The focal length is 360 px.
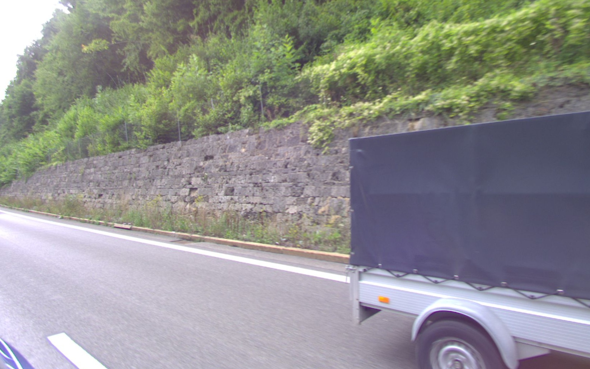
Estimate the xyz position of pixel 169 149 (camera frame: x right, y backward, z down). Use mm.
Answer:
(-5028, -14439, -1383)

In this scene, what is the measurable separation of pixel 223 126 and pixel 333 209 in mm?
10316

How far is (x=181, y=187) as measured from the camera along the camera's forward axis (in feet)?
42.8

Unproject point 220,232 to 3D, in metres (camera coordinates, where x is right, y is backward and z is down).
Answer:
(-2.03, -9.78, 1.26)

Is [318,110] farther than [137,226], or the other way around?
[137,226]

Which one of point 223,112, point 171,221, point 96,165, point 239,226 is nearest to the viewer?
point 239,226

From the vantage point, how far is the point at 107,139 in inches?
776

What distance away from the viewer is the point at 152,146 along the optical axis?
15535 millimetres

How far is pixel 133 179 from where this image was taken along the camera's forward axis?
16066 millimetres

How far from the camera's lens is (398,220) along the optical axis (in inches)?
109

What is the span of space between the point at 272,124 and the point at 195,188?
388cm

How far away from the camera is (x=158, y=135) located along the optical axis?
53.1 feet

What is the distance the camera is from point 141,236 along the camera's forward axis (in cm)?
1160

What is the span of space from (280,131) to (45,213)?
18.4m

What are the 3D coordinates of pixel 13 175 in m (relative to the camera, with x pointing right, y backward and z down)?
(-26.47, -34.04, -0.84)

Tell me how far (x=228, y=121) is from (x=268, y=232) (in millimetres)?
5106

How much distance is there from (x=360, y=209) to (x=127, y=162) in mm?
16411

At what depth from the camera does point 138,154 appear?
16397 mm

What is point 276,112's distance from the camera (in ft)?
43.6

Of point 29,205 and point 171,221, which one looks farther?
point 29,205

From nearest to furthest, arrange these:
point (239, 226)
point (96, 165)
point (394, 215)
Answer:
point (394, 215), point (239, 226), point (96, 165)

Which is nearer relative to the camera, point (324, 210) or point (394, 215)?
point (394, 215)

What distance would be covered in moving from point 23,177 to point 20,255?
31.3m
